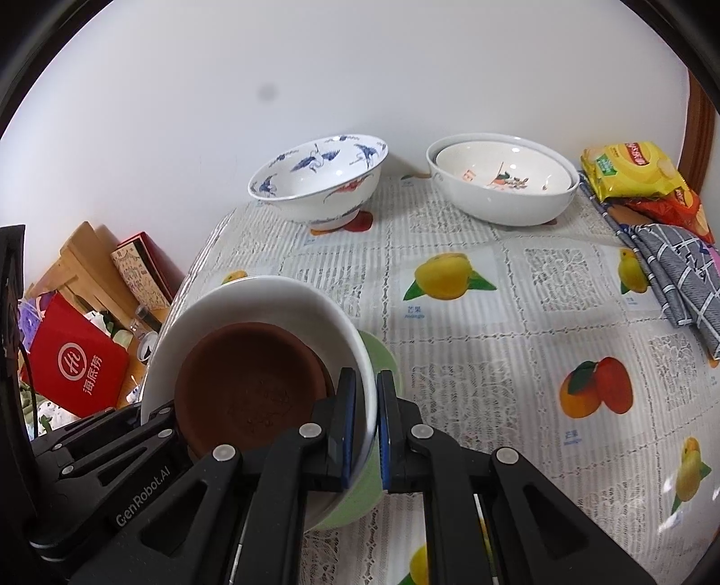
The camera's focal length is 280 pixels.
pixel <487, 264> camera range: 10 in.
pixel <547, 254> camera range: 10 in.
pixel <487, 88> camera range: 11 in.
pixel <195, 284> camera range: 13 in.
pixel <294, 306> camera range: 5 in.
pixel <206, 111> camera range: 13 in.
